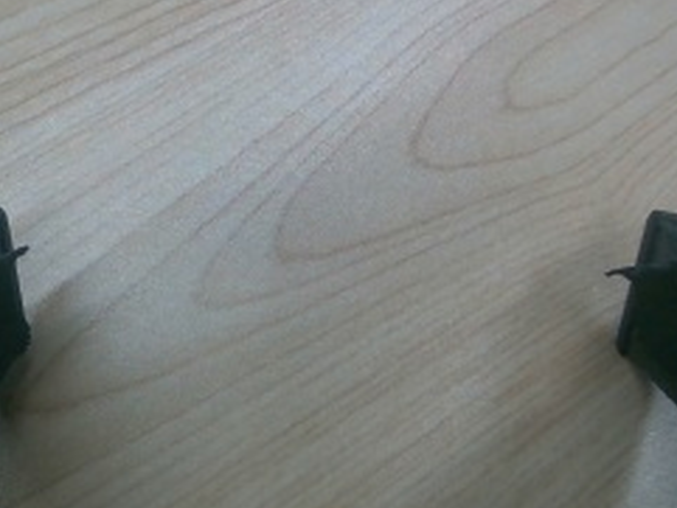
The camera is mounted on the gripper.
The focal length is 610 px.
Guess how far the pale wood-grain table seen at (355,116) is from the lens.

11.2 centimeters

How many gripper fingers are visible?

Two

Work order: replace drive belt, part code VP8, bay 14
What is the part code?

VP8

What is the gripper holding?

The gripper isn't holding anything.

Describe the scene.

A pale wood-grain surface with curved, darker grain lines fills most of the view. Dark gripper fingers show at the left and right edges, with nothing between them. The image is slightly grainy, with soft shadows near the fingers.

